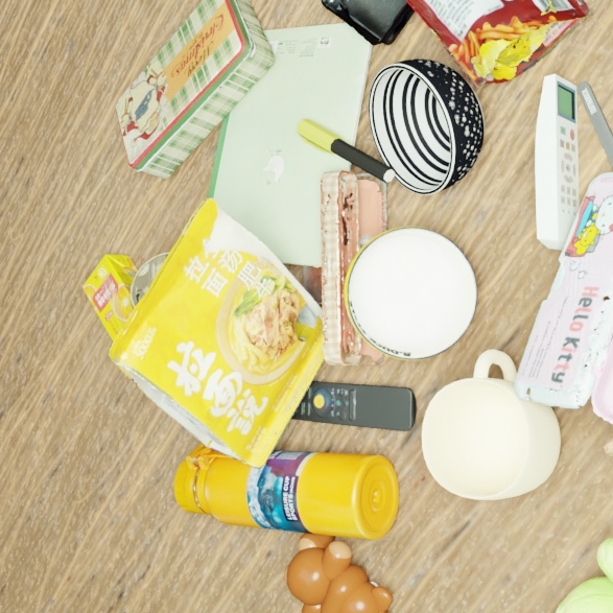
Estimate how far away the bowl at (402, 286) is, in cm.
86.1
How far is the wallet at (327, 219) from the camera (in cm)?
95.2
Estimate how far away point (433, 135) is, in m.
0.825
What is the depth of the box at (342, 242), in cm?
90.4
